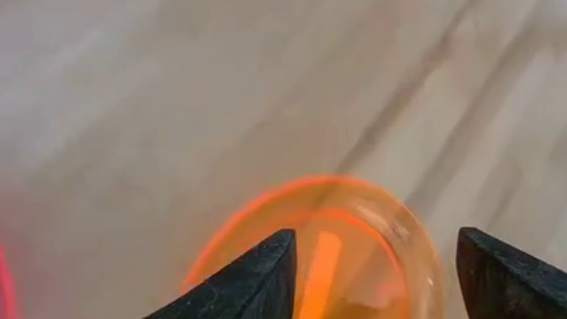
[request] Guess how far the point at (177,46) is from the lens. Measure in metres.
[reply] 0.186 meters
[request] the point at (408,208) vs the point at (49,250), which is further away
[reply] the point at (408,208)
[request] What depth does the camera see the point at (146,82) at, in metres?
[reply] 0.180 meters
